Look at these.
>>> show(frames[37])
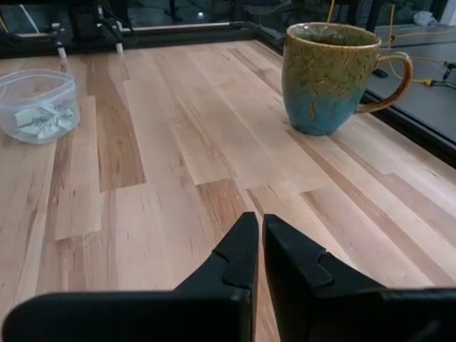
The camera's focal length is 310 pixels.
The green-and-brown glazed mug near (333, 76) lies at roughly 31.9 cm from the camera.
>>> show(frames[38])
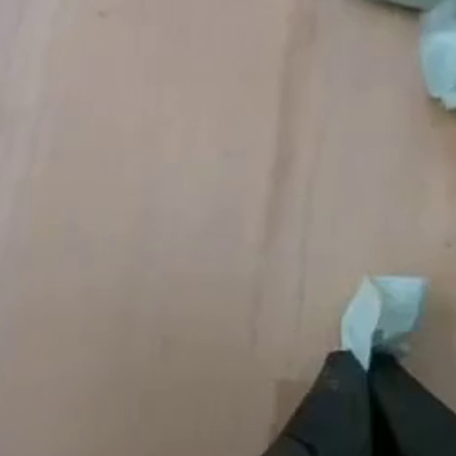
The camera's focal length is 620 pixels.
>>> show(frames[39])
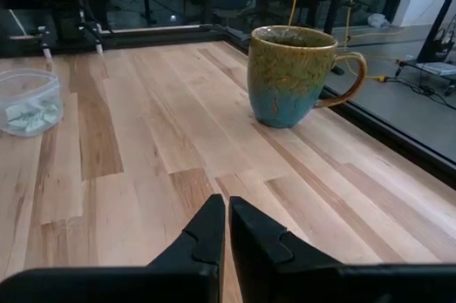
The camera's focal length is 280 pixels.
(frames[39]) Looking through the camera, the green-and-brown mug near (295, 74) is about 32.1 cm away.
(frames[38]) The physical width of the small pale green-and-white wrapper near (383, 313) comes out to 1.1 cm.
